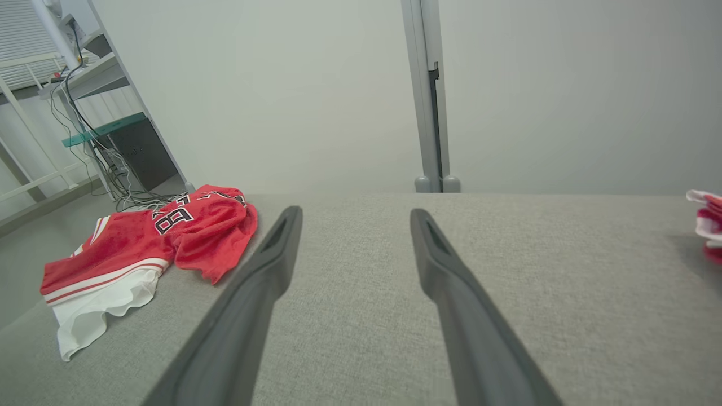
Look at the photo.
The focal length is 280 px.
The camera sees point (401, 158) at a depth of 70.6 centimetres.
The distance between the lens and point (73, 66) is 128.2 centimetres.
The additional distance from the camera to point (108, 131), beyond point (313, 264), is 142.1 centimetres.
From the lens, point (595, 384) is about 15.1 centimetres away.
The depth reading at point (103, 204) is 197.7 centimetres.
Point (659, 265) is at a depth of 20.8 centimetres.
